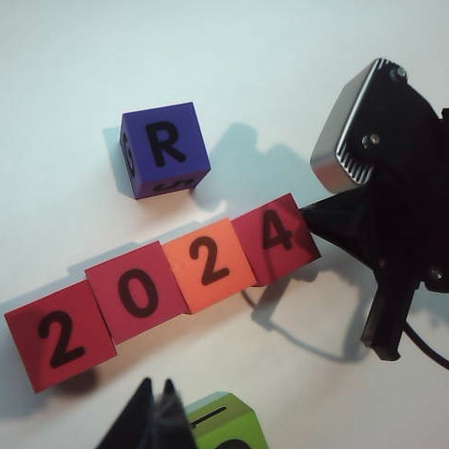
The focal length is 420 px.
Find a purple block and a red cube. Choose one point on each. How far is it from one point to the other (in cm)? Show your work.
Purple block: at (162, 142), depth ≈ 28.8 cm
Red cube: at (274, 234), depth ≈ 29.6 cm
Offset across the image ≈ 10.0 cm
Depth offset = 29.6 − 28.8 = 0.8 cm
Distance = √(offset across the image² + depth offset²) = √(10.0² + 0.8²) = 10.0 cm
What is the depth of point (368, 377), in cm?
34.9
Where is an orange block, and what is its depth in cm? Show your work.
Pixel: (211, 268)
Opposite edges: (195, 231), (223, 297)
Apparent size = √((223 − 195)² + (297 − 231)²) = 72 px
Physical size ≈ 4.8 cm
Distance from the camera = focal length × physical size / apparent size = 420 × 4.8 / 72 = 28.0 cm
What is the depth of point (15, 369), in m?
0.291
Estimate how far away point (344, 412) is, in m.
0.340
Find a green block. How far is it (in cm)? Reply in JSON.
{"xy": [224, 423], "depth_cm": 27.2}
